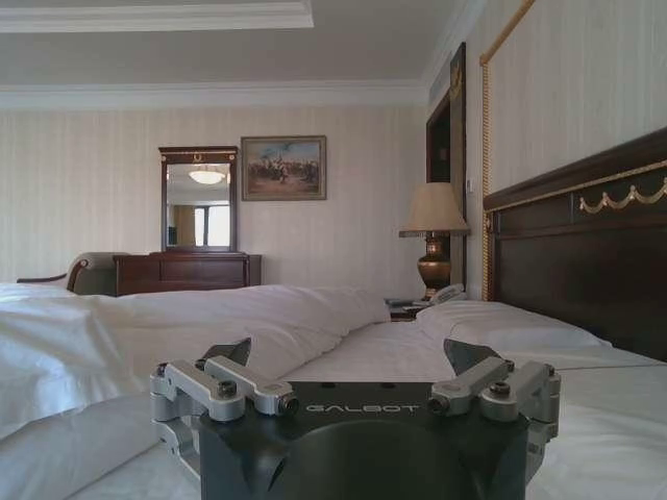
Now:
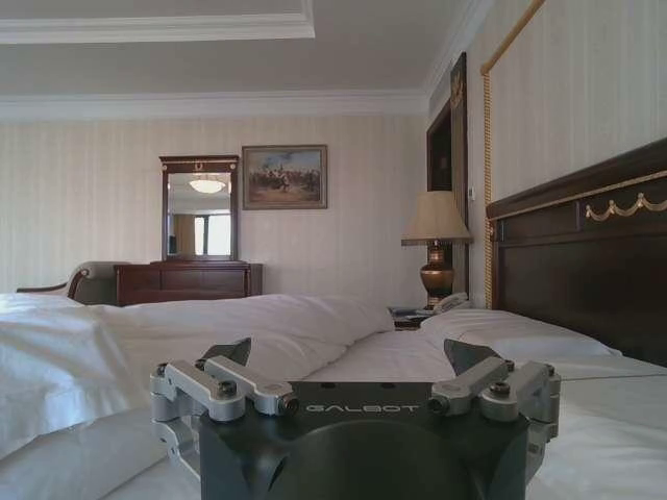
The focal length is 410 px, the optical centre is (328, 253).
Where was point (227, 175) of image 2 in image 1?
[226, 166]
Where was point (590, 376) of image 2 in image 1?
[577, 366]
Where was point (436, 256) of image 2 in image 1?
[433, 248]
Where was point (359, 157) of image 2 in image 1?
[358, 149]
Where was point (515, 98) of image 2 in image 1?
[513, 89]
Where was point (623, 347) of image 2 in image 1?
[614, 338]
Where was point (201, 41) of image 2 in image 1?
[199, 30]
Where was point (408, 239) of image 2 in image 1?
[406, 230]
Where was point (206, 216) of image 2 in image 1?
[206, 207]
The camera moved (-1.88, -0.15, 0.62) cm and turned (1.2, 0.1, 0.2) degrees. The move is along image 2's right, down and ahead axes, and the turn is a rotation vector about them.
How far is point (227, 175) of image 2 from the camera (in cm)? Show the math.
Same point in image 1: (226, 166)
Lens distortion: small
With the camera's turn undone = (226, 166) rotated by (-1.2, -0.1, -0.2) degrees = (225, 175)
Parallax in x = 225 - 227 = -2 px, too small to triangulate
Depth ≈ 365.6 cm
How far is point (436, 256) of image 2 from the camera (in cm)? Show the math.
Same point in image 1: (433, 248)
Lens distortion: small
With the camera's turn undone = (433, 248) rotated by (-1.2, -0.1, -0.2) degrees = (432, 256)
Parallax in x = 432 - 436 = -4 px, too small to triangulate
Depth ≈ 239.9 cm
